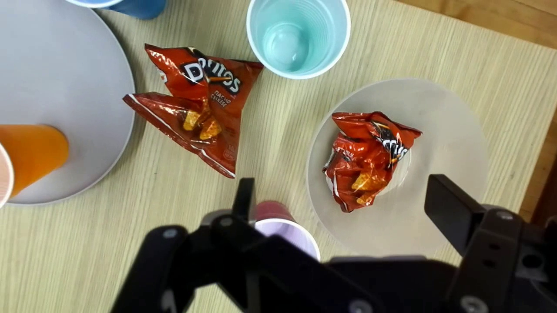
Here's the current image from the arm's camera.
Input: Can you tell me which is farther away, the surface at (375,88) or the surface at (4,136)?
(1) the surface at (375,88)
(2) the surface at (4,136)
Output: 1
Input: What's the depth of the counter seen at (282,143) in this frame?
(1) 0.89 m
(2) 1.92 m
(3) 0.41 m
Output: 3
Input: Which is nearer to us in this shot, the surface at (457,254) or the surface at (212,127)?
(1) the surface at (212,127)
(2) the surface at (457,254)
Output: 1
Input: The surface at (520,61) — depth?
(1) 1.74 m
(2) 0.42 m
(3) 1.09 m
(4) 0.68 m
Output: 2
